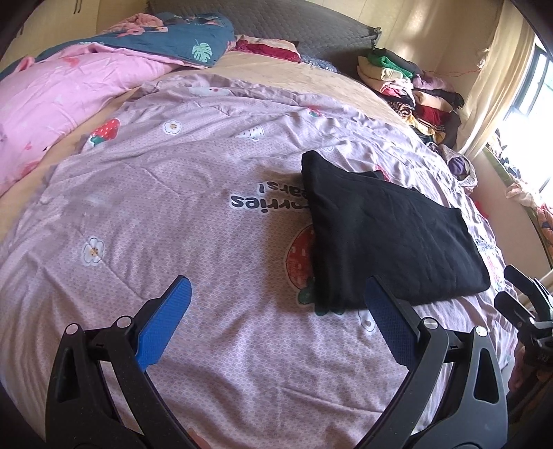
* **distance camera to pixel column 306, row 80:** 867 millimetres.
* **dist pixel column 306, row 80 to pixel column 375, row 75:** 898 millimetres.
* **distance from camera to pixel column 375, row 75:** 1272 millimetres.
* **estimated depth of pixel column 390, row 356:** 173 millimetres.
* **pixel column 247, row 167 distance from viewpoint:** 300 millimetres.
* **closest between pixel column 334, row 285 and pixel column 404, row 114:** Pixel column 334, row 285.
